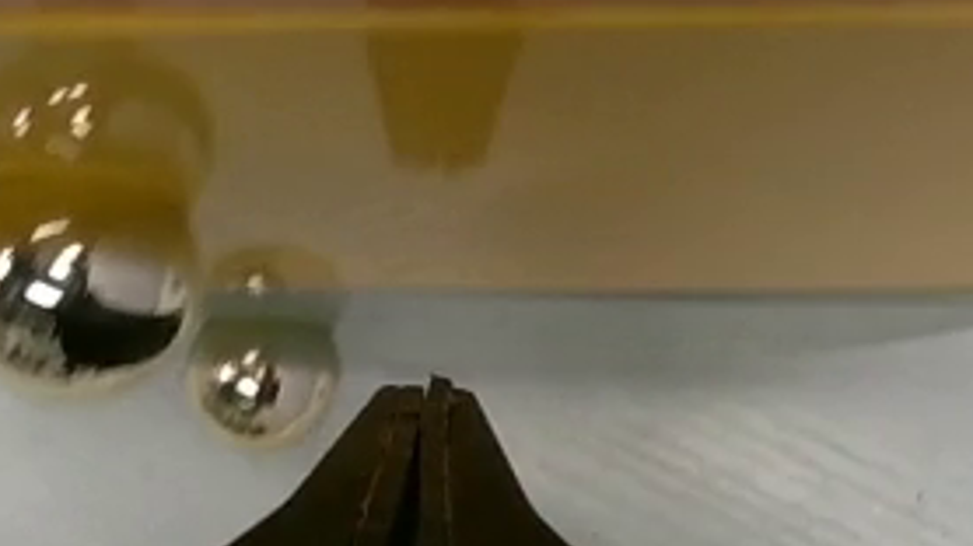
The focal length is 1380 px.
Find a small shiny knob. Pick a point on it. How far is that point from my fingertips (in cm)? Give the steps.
Where the fingertips would meet: at (422, 426), depth ≈ 14.9 cm
Small shiny knob: at (71, 271), depth ≈ 11.9 cm
Forward = object depth - fingertip depth = 11.9 - 14.9 = -3.0 cm
Right of the fingertips ≈ -2.9 cm
Down from the fingertips ≈ -1.7 cm
Total distance = √(forward² + right² + down²) = √((-3.0)² + (-2.9)² + (-1.7)²) = 4.5 cm
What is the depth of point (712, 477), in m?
0.247
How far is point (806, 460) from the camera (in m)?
0.246
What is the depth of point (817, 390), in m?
0.248
